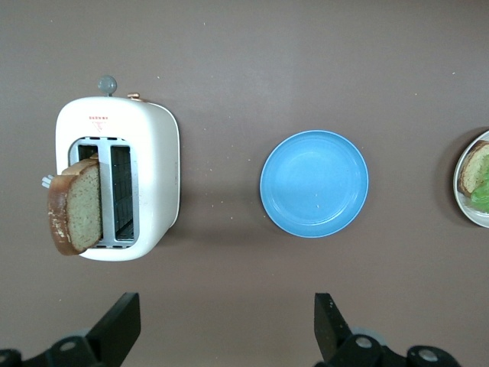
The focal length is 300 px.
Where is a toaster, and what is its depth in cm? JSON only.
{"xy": [131, 131], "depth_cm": 37.7}
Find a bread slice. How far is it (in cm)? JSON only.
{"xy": [73, 196], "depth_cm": 33.1}
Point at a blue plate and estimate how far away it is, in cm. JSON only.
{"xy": [315, 175], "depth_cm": 55.1}
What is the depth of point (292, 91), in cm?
52.9
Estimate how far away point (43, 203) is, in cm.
55.4
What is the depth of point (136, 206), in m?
0.394
